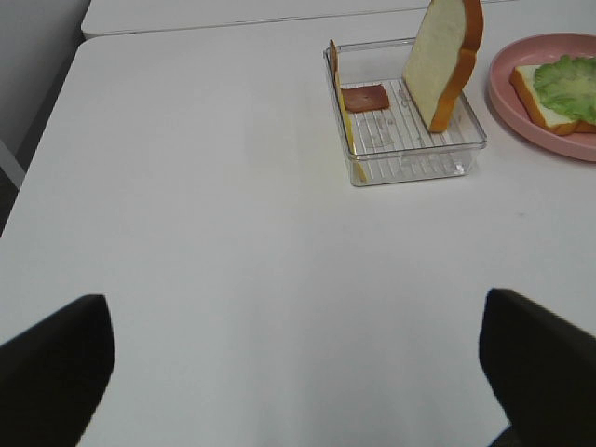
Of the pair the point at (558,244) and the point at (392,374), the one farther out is the point at (558,244).
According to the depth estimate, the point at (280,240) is 43.2 cm from the camera.
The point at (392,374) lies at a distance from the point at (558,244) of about 19.9 cm.
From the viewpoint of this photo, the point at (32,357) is 8.7 cm away.
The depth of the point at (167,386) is 35.0 cm.
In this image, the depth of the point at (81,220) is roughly 45.8 cm.
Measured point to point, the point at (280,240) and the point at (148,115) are 25.1 cm apart.
